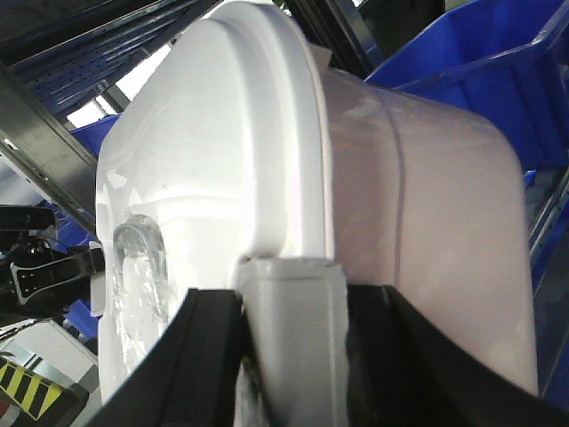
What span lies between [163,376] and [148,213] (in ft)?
0.325

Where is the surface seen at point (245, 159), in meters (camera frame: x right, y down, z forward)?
(-0.009, -0.011, 0.113)

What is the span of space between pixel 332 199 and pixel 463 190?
0.063 meters

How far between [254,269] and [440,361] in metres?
0.041

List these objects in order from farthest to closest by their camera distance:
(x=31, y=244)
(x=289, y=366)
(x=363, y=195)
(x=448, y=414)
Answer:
1. (x=31, y=244)
2. (x=363, y=195)
3. (x=289, y=366)
4. (x=448, y=414)

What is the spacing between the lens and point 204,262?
0.129 m

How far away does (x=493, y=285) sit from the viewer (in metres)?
0.153

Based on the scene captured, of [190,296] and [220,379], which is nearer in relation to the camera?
[220,379]

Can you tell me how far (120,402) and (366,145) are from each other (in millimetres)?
93

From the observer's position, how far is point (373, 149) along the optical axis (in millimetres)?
133

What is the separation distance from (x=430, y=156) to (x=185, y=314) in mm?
94

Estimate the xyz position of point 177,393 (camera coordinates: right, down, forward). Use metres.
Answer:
(-0.017, 0.031, 0.072)

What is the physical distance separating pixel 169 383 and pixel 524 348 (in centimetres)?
13.7

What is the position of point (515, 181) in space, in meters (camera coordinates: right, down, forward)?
(0.086, -0.007, 0.161)

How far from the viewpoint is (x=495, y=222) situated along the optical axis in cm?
15.4

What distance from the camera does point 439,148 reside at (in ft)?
0.484

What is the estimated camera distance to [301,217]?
10.5cm

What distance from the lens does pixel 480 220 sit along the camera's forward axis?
0.151 meters

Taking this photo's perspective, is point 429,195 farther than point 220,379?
Yes

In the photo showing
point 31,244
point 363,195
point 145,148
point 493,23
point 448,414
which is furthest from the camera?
point 493,23

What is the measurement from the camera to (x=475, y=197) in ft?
0.495

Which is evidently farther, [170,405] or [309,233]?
[309,233]

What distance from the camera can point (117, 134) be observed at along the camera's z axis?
8.44 inches
